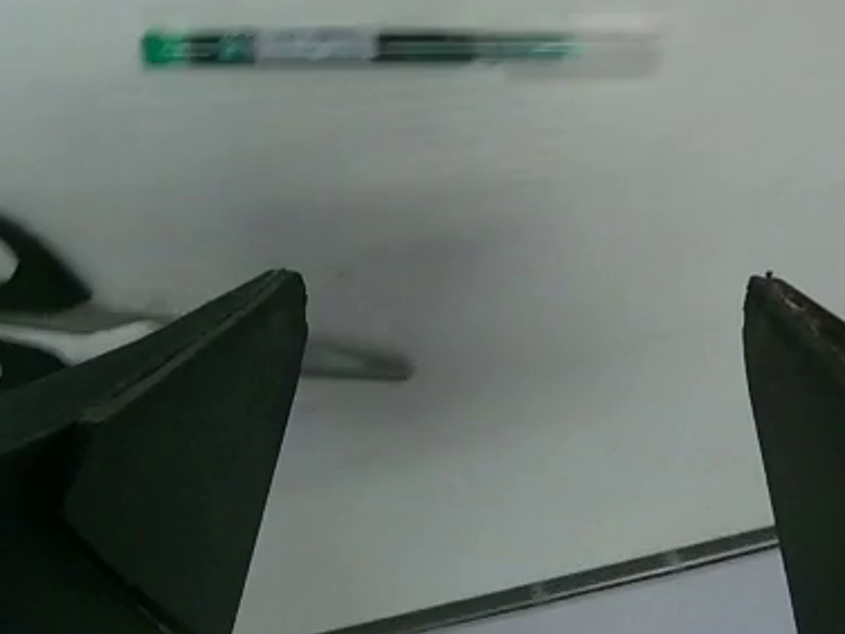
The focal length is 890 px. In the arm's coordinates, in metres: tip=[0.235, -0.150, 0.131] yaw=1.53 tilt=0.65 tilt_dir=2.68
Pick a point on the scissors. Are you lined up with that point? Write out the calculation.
Scissors: at (41, 297)
Spot straight below the gripper: (416, 139)
Error right in the picture ~ -0.105 m
Error up in the picture ~ -0.036 m
Picture right, in the arm's axes = (cos(yaw), sin(yaw)) = (cos(1.53), sin(1.53)) = (0.041, 0.999)
Picture up, in the arm's axes = (-sin(yaw), cos(yaw)) = (-0.999, 0.041)
Move = error right * picture right + error up * picture up = -0.105 * (0.041, 0.999) + (-0.036) * (-0.999, 0.041) = (0.032, -0.106) m
New position = tip + move = (0.235, -0.150) + (0.032, -0.106) = (0.267, -0.256) m
Distance to move = sqrt(0.032**2 + (-0.106)**2) = 0.111 m
Lined up (within 0.02 m)? 0.111 >= 0.02, so no
